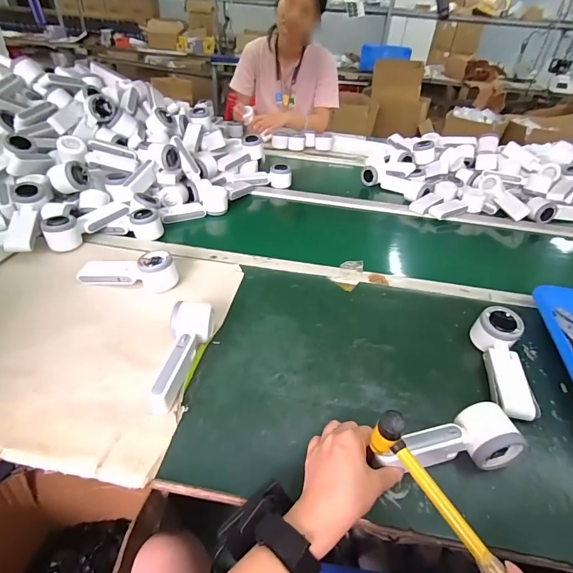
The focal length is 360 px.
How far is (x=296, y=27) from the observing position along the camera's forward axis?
138.5 cm

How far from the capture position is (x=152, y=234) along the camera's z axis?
748 millimetres

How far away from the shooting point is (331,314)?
608 mm

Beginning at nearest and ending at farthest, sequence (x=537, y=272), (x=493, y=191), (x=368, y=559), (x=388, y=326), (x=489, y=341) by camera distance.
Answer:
(x=489, y=341) < (x=388, y=326) < (x=368, y=559) < (x=493, y=191) < (x=537, y=272)

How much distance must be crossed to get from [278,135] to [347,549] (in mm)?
1203

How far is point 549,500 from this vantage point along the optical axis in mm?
388

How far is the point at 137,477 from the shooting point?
1.243 feet

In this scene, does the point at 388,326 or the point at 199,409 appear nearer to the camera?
the point at 199,409

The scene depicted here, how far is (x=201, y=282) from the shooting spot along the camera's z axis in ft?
2.12

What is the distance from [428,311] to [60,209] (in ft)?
2.43

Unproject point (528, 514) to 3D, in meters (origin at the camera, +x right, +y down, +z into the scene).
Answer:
(0.254, 0.240, 0.380)

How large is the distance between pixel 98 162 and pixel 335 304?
2.081ft

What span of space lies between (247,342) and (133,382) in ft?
0.54

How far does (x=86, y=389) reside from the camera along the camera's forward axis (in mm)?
448

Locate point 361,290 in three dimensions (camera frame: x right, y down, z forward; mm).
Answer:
(137, 8, 658)

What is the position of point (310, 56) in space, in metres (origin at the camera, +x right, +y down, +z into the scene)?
(0.097, -0.925, 1.461)

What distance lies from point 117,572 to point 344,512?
43.9cm

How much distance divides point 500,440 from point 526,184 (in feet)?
2.80

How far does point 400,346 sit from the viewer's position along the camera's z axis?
1.891 feet

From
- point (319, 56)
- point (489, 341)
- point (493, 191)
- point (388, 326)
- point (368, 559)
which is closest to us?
point (489, 341)

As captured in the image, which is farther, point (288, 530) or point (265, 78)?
point (265, 78)

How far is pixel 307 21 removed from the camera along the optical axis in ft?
4.44
